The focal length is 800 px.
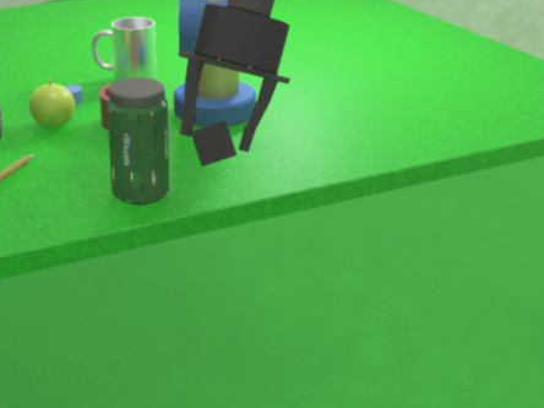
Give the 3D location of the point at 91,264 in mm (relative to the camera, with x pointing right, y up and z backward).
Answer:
(-568, -190, -2499)

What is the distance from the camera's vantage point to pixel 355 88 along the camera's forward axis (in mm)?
1324

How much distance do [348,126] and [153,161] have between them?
1.189 feet

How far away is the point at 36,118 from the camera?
3.677ft

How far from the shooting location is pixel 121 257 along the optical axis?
8.328 feet

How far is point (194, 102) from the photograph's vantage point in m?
0.866

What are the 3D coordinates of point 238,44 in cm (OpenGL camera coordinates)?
(-3.5, 16.9, -84.6)

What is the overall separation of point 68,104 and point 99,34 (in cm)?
20.7

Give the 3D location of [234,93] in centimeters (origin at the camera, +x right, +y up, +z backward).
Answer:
(-5.5, 16.3, -118.2)

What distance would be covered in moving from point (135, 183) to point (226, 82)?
11.32 inches

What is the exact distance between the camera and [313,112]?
4.040ft

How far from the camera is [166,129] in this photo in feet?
3.054

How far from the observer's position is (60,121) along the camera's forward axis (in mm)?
1127

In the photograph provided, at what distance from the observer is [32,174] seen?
101.5cm

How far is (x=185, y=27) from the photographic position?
1.104 m
